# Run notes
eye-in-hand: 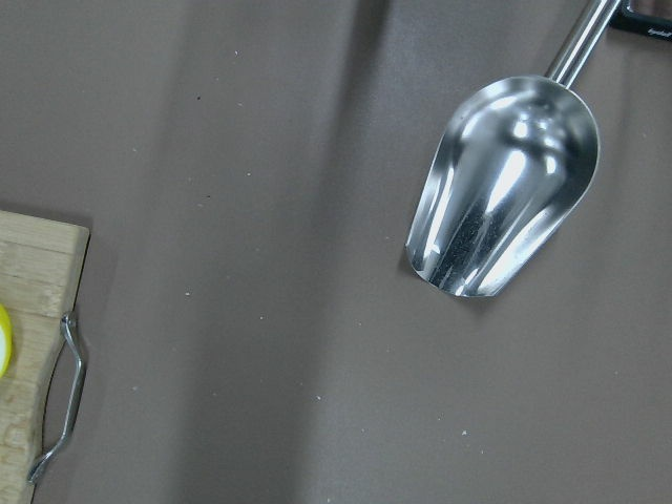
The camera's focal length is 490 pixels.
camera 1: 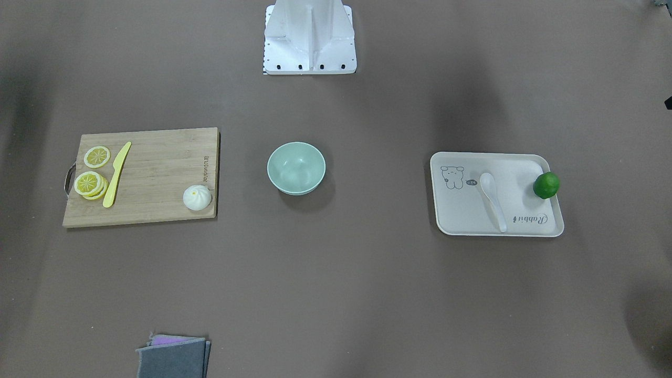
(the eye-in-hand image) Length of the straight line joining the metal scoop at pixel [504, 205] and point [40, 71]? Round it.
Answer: ~35 centimetres
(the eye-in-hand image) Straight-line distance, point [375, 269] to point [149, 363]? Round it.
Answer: Just about 17 centimetres.
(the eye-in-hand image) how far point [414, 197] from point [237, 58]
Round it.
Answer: ~17 centimetres
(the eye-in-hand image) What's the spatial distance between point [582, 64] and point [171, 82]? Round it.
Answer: 29 centimetres
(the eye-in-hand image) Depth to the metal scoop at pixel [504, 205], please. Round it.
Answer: 32 centimetres.
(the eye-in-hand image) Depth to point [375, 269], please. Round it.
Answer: Close to 35 centimetres.
